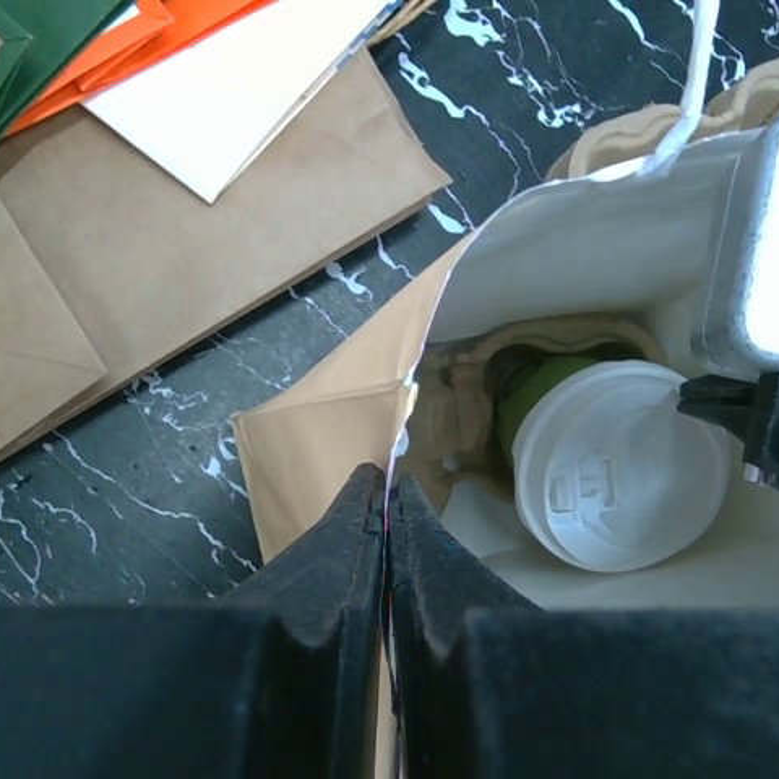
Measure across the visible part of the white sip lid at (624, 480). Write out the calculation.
Physical span: about 8.5 cm
Endpoints: (555, 386), (677, 550)
Apparent span = sqrt((677 - 555)^2 + (550 - 386)^2) = 204 px
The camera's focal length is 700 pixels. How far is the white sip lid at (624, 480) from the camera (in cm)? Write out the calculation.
Depth = focal length * physical span / apparent span = 700 * 8.5 / 204 = 29.2 cm
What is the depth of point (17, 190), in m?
0.334
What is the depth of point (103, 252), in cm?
33.8
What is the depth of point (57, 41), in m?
0.308
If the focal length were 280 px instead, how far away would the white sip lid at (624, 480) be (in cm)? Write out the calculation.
Depth = focal length * physical span / apparent span = 280 * 8.5 / 204 = 11.7 cm
